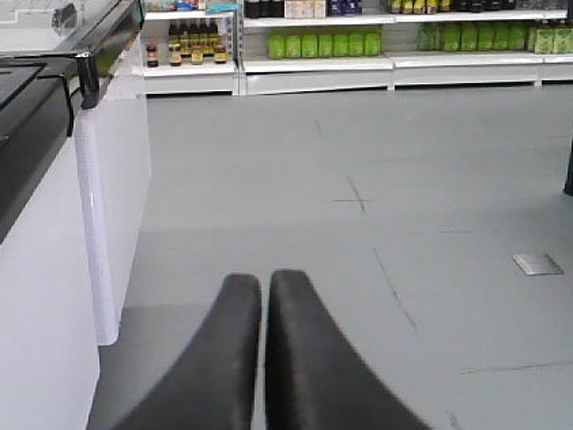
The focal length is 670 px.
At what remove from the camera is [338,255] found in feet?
6.97

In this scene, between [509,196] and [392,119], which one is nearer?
[509,196]

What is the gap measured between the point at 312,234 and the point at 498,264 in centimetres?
58.6

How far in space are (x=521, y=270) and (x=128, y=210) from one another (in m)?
1.24

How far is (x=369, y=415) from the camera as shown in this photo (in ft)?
0.26

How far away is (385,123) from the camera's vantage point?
3372mm

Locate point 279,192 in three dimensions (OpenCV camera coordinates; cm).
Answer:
(-2.6, -8.6, 256.8)

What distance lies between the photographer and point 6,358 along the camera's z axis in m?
0.66

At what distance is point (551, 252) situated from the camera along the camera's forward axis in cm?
215.4

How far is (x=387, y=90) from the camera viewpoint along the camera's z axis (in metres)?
3.92

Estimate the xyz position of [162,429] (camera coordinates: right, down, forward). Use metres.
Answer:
(-0.013, 0.023, 0.074)

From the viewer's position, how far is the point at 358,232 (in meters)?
2.27

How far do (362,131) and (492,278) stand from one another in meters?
1.37

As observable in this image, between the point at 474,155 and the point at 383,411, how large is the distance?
9.777ft

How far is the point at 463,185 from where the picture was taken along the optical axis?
8.625 feet

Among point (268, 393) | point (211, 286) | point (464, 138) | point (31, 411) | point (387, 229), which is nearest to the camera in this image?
point (268, 393)

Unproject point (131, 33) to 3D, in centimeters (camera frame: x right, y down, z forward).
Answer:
(-32.8, -38.3, 138.5)

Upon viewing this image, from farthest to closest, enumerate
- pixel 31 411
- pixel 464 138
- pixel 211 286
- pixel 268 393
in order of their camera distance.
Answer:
pixel 464 138 > pixel 211 286 > pixel 31 411 > pixel 268 393

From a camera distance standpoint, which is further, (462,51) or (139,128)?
(462,51)

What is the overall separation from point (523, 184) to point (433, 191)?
1.191ft

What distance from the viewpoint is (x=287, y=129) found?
325.5 cm

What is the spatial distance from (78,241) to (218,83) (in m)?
2.95

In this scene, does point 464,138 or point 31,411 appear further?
point 464,138
